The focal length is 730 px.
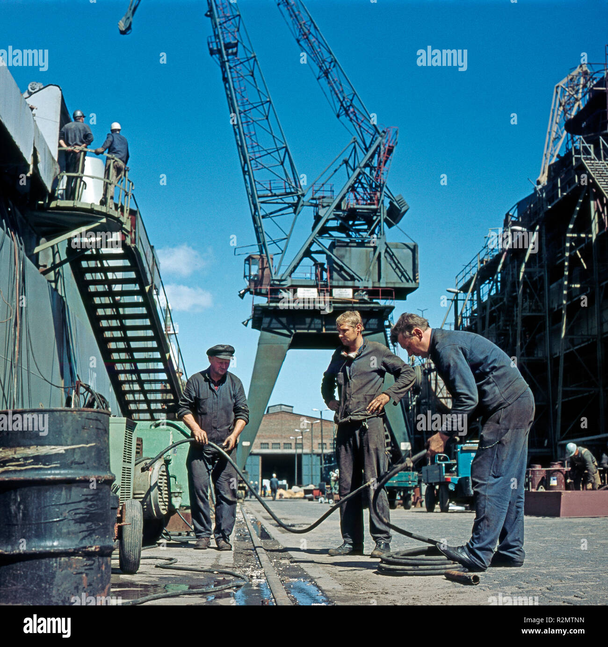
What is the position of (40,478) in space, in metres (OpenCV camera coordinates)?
(-1.24, 0.73, 3.44)

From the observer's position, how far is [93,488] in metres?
3.58

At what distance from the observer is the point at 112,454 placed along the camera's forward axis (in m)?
6.13

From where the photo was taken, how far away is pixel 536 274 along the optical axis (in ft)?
118

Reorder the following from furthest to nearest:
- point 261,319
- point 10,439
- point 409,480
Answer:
point 261,319 → point 409,480 → point 10,439

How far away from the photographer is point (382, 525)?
617cm

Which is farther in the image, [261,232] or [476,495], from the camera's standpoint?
[261,232]

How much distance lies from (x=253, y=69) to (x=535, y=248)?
1639cm

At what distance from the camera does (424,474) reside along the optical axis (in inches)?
742

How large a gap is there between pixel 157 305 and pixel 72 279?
200cm

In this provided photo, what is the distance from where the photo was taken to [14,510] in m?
3.42

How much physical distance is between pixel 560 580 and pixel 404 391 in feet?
6.47

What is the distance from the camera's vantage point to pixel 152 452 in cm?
854

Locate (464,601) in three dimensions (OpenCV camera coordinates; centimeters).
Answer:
(85, 147, 387)

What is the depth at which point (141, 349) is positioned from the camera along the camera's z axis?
18.4m

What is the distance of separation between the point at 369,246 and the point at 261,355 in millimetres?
6968

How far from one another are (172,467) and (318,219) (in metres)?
25.8

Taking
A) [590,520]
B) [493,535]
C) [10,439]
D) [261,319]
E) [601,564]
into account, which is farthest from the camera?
[261,319]

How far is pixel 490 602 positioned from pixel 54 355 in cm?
1200

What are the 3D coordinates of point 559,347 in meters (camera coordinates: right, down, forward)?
(11.61, 1.09, 33.22)

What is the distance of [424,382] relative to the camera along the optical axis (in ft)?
157
